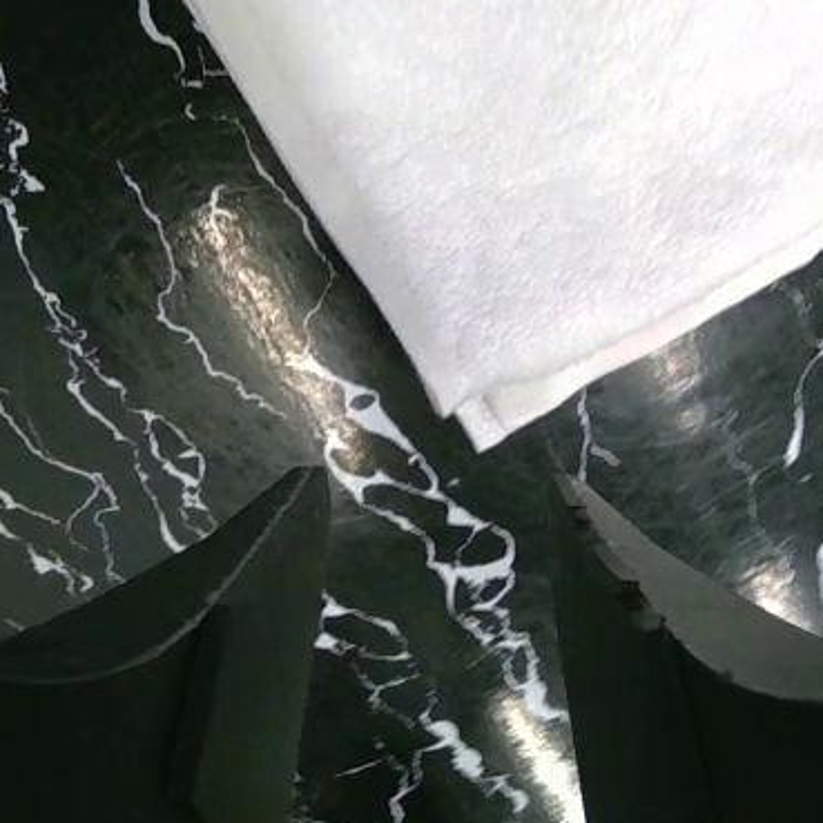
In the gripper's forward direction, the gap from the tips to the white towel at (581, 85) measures 0.10 metres.
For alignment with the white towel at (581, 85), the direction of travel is right.
